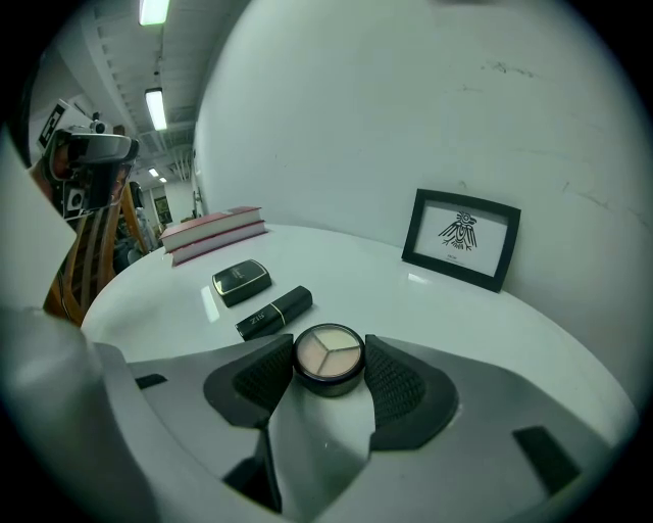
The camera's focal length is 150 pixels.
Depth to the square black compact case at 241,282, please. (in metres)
0.172 metres

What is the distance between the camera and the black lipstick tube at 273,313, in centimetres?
12.8 centimetres

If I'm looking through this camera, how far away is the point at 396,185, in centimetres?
23.8 centimetres

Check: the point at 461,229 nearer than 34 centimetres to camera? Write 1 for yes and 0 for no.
1

